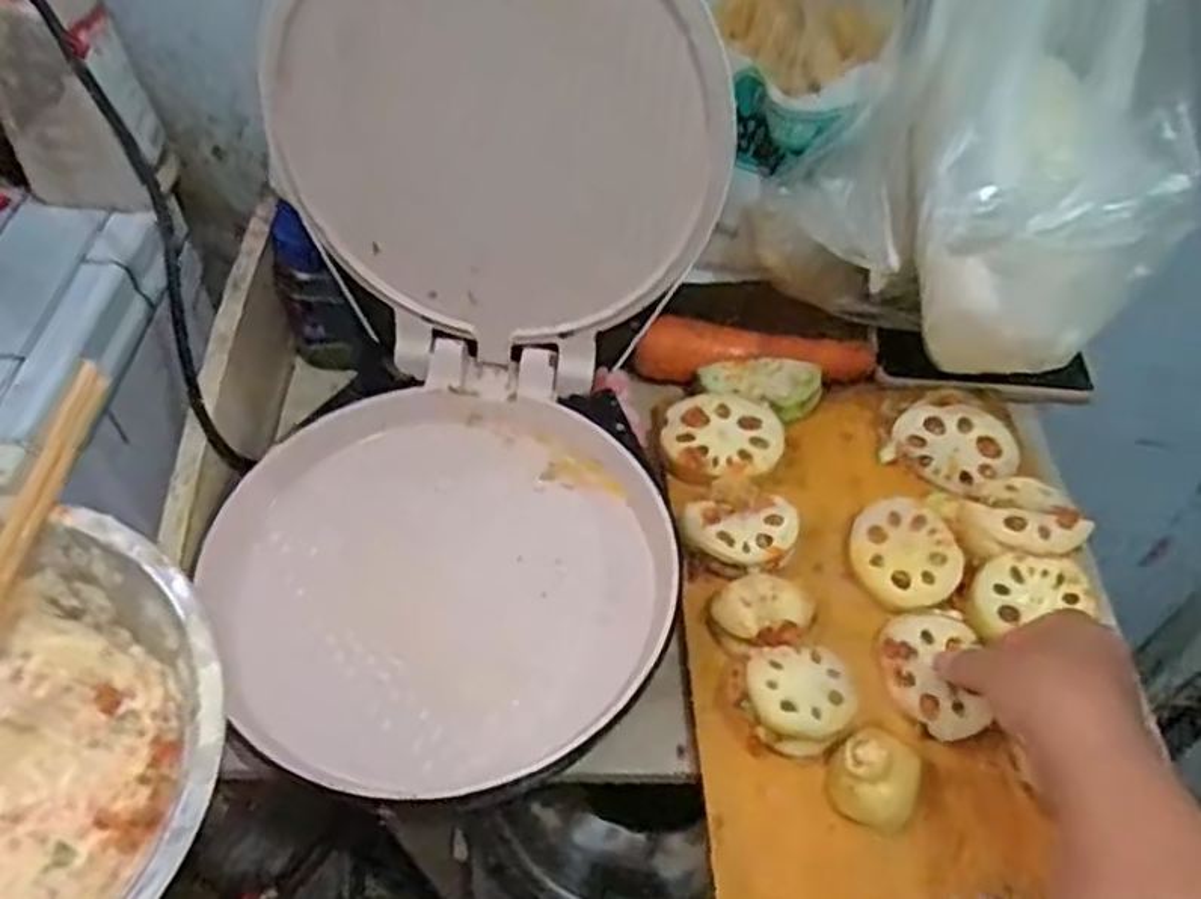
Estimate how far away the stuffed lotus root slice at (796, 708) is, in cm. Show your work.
Edge pixels: (737, 703), (857, 703)
Physical size ≈ 6.8 cm
Size in pixels = 857 - 737 = 120 px
Focal length ≈ 940 px
Depth = focal length * physical size / size in pixels = 940 * 6.8 / 120 = 53.3 cm
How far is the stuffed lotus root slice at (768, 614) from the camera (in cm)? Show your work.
Edge pixels: (708, 614), (814, 614)
Physical size ≈ 6.3 cm
Size in pixels = 814 - 708 = 106 px
Depth = focal length * physical size / size in pixels = 940 * 6.3 / 106 = 55.9 cm
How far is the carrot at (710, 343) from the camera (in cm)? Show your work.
Edge pixels: (635, 347), (875, 366)
Physical size ≈ 18.1 cm
Size in pixels = sqrt((875 - 635)^2 + (366 - 347)^2) = 241 px
Depth = focal length * physical size / size in pixels = 940 * 18.1 / 241 = 70.6 cm
